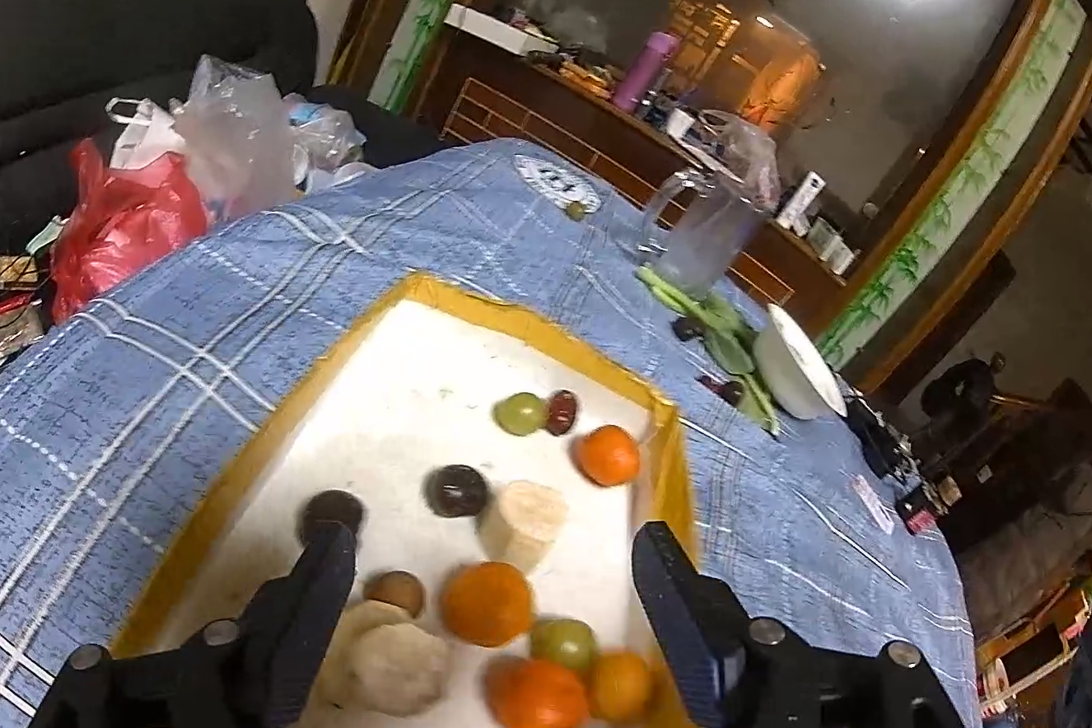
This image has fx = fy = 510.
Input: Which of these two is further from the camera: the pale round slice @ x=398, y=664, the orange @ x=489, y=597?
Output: the orange
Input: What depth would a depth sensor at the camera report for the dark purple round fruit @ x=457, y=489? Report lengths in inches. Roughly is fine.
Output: 9 in
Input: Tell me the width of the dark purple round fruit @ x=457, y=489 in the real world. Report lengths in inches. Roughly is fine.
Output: 1 in
